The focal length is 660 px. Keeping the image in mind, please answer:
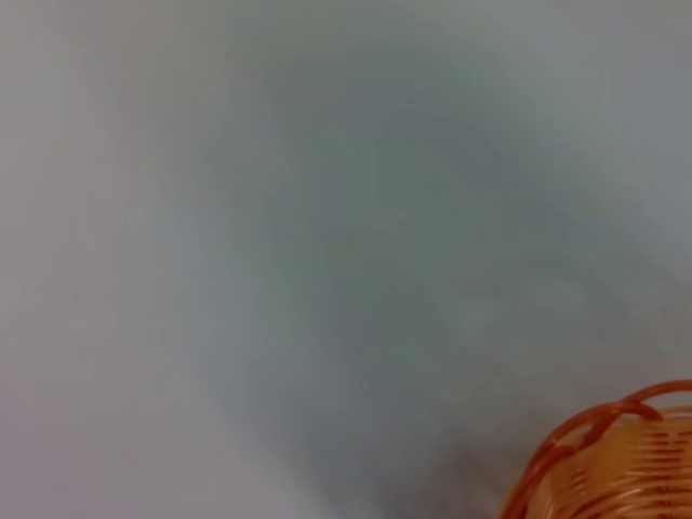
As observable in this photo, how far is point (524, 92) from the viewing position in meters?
0.260

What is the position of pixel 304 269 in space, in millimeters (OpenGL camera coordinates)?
(-12, -2, -223)

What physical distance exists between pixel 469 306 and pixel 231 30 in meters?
0.138

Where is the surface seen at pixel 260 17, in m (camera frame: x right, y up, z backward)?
(-0.031, 0.096, -0.259)

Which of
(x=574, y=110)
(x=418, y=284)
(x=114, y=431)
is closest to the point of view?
(x=114, y=431)

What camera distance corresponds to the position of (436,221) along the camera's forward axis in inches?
9.25

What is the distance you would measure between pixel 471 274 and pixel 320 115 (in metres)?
0.081

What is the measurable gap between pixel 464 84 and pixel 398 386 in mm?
122

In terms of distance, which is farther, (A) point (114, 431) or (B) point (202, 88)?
(B) point (202, 88)

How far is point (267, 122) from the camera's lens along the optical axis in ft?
0.794

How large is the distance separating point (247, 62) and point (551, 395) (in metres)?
0.162

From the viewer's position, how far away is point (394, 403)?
8.25 inches

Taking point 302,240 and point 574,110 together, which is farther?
point 574,110

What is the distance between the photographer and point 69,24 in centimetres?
24.8

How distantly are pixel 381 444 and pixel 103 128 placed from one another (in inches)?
5.69

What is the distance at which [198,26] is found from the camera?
0.254m

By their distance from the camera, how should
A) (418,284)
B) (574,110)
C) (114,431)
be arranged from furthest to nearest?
1. (574,110)
2. (418,284)
3. (114,431)

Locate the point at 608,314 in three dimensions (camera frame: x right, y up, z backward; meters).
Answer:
(0.093, -0.018, -0.229)

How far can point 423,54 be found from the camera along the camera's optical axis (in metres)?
0.261

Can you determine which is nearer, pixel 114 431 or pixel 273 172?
pixel 114 431

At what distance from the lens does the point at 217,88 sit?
9.64 inches

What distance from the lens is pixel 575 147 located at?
25.3cm

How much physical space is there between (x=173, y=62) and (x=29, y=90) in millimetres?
51
